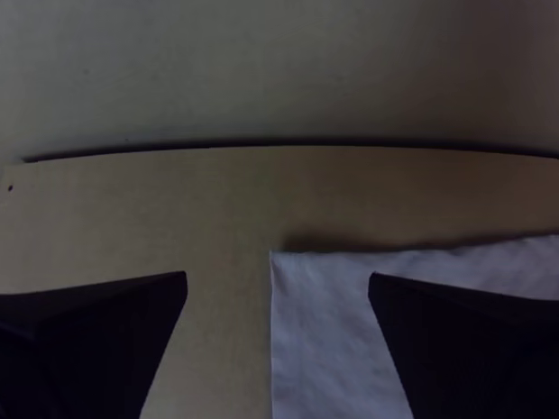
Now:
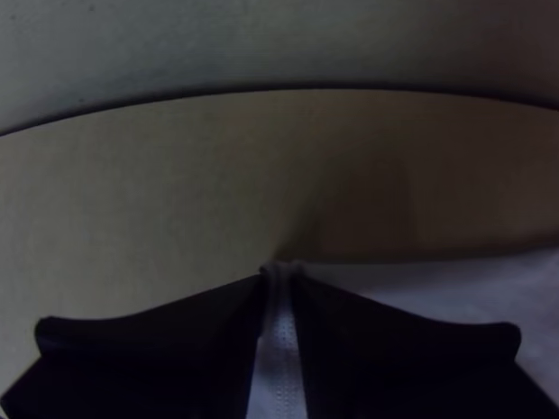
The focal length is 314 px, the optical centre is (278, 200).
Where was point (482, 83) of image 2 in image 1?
[426, 136]
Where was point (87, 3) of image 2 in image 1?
[156, 72]
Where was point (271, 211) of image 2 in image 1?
[282, 224]
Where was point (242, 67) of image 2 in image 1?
[259, 127]
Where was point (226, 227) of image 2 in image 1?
[253, 235]
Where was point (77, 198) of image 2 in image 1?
[135, 215]
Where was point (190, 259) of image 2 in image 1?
[229, 256]
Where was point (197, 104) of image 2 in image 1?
[228, 152]
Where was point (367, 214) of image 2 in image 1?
[342, 226]
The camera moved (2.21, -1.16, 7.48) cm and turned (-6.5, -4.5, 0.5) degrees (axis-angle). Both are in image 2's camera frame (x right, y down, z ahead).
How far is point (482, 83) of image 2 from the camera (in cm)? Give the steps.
Same point in image 1: (426, 136)
Lens distortion: too large to triangulate
Depth by eye ≈ 14.5 cm
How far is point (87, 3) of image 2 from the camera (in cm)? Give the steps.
Same point in image 1: (156, 72)
Lens distortion: too large to triangulate
Depth by eye ≈ 10.3 cm
